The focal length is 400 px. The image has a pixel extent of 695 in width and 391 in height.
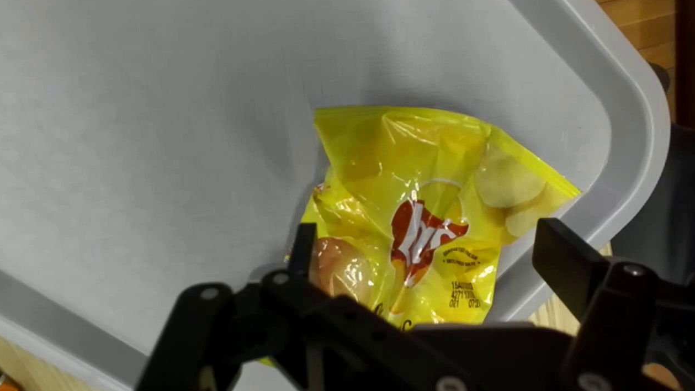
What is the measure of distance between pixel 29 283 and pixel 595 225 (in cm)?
29.9

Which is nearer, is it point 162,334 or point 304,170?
point 162,334

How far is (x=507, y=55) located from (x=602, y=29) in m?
0.041

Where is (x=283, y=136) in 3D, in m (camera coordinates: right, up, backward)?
(-0.032, 0.029, -0.199)

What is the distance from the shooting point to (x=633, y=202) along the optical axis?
205mm

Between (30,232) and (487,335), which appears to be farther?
(30,232)

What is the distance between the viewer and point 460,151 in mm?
173

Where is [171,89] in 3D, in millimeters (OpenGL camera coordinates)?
(-83, 50, -189)

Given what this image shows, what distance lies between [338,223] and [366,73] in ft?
0.240

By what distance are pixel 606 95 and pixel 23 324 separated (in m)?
0.316

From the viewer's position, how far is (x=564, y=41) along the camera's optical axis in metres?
0.189

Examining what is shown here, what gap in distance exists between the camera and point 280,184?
0.678 ft

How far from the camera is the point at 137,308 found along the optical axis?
223 millimetres

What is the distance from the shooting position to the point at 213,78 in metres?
0.189

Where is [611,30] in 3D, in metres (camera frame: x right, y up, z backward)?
(0.119, 0.075, -0.181)

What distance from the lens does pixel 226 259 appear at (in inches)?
8.56

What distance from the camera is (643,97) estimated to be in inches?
7.49

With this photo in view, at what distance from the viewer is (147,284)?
0.219m

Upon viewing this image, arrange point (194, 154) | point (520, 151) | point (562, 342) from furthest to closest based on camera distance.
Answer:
point (194, 154), point (520, 151), point (562, 342)

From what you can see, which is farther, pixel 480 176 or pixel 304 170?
pixel 304 170

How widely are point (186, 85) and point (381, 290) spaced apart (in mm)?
132

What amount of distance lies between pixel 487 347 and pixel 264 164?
0.145 metres

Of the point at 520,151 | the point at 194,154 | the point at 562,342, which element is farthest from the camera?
the point at 194,154
